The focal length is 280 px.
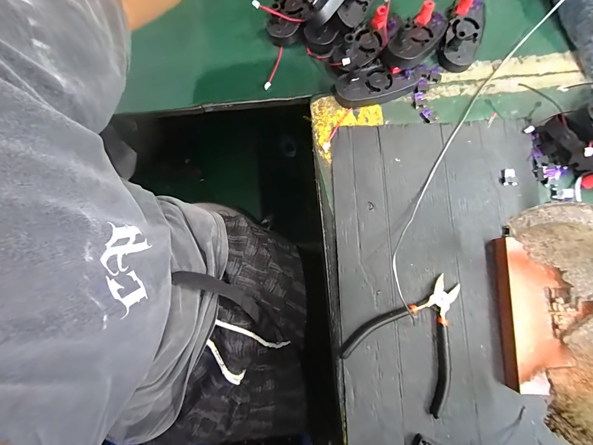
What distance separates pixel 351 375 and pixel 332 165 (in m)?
0.259

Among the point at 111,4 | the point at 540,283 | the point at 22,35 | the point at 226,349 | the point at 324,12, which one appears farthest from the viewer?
the point at 226,349

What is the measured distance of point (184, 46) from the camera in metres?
0.437

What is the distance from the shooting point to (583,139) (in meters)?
0.332

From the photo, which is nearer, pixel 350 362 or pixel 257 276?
pixel 350 362

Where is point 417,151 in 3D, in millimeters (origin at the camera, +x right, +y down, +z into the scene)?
(160, -94, 378)

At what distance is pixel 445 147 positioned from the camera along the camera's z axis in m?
0.377

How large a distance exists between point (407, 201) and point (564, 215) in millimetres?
151

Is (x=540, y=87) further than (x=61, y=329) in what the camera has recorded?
Yes

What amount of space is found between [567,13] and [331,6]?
0.326m

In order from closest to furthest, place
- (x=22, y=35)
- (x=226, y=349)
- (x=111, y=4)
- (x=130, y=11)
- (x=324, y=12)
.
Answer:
(x=22, y=35) < (x=111, y=4) < (x=130, y=11) < (x=324, y=12) < (x=226, y=349)

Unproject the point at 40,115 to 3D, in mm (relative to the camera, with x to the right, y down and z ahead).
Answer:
(-138, -57, 153)

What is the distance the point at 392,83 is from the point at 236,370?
0.466 meters

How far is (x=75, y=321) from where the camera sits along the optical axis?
179 mm

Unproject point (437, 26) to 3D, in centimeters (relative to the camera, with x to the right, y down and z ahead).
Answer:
(19.2, -26.8, 38.9)

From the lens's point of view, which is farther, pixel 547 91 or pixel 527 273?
pixel 547 91

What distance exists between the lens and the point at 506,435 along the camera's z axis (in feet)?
1.041

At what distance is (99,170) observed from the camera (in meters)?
0.223

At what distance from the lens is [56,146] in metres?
0.175

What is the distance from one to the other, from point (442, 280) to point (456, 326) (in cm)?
5.6

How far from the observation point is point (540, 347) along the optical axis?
0.314 metres

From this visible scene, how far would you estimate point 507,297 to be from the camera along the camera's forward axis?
1.094 feet

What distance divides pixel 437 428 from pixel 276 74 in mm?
489
